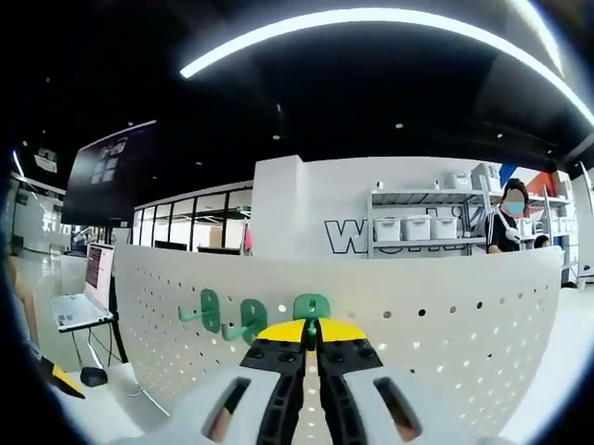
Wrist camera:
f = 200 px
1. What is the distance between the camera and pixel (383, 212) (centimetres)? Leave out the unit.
249.0
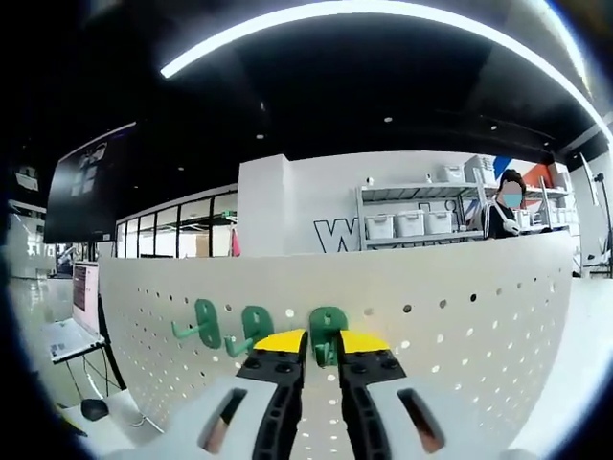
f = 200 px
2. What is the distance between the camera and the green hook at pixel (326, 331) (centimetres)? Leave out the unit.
12.3
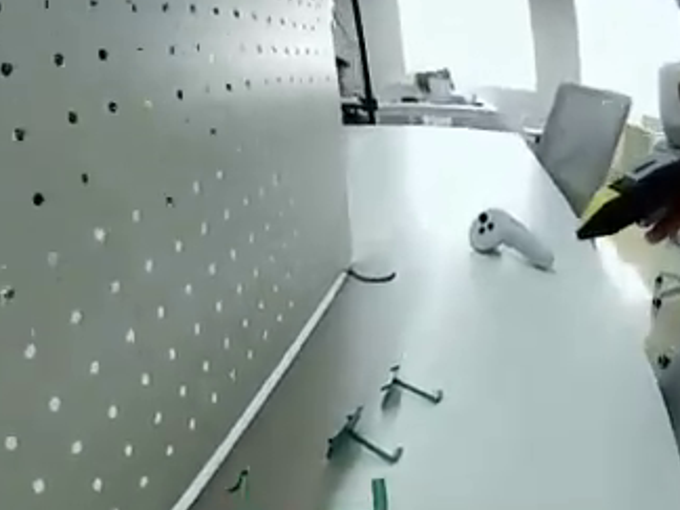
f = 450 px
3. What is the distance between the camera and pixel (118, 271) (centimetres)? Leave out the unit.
17.9
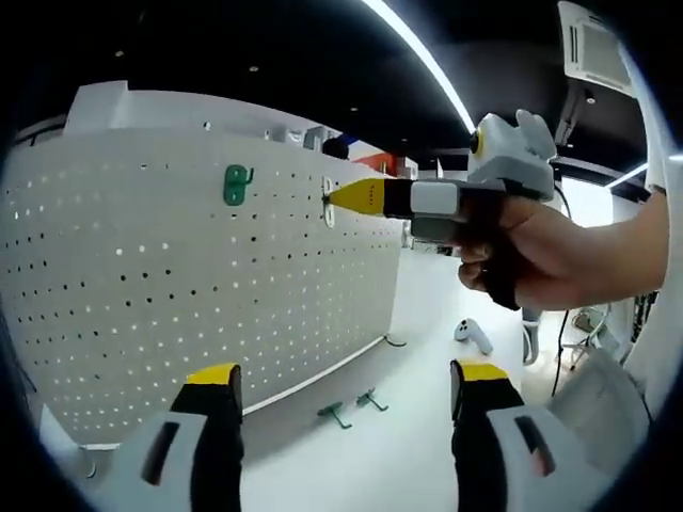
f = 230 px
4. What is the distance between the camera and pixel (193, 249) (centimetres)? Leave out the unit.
19.1
